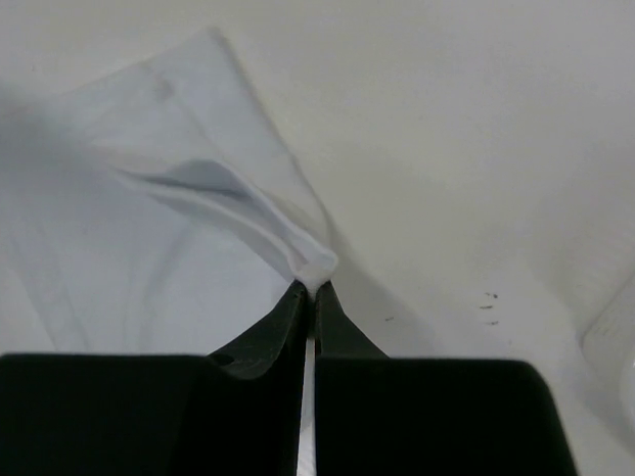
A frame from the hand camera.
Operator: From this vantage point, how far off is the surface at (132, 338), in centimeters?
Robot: That's 32.3 cm.
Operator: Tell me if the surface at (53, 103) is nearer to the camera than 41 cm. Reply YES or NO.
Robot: YES
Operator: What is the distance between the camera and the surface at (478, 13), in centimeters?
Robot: Its depth is about 32.9 cm.
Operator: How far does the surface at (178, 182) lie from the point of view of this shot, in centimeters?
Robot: The surface at (178, 182) sits about 32.1 cm away.
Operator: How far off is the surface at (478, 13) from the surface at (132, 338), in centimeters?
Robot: Looks like 39.1 cm.
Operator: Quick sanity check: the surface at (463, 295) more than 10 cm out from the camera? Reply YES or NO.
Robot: YES
